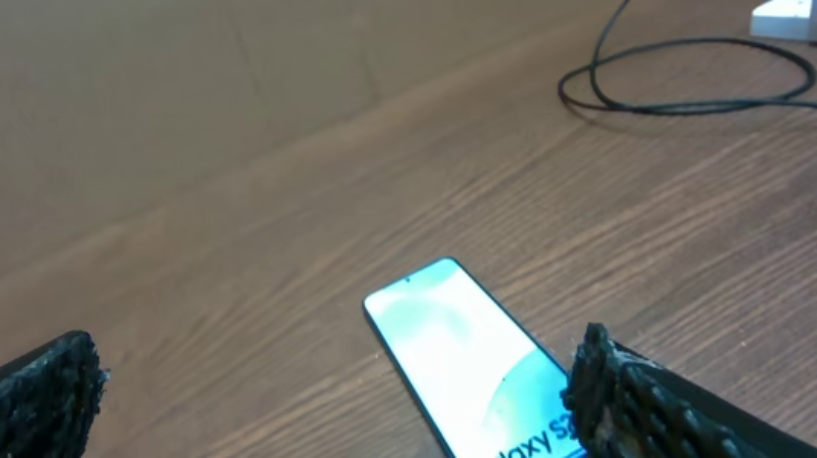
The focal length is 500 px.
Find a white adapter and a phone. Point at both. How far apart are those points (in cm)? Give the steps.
White adapter: pixel (793, 17), depth ≈ 48.4 cm
Phone: pixel (484, 376), depth ≈ 27.2 cm
Offset across the image ≈ 45.3 cm
Depth offset = 48.4 − 27.2 = 21.2 cm
Straight-line distance = √(offset across the image² + depth offset²) = √(45.3² + 21.2²) = 50.0 cm
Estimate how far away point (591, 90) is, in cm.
53.1
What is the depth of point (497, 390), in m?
0.26
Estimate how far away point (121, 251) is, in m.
0.53
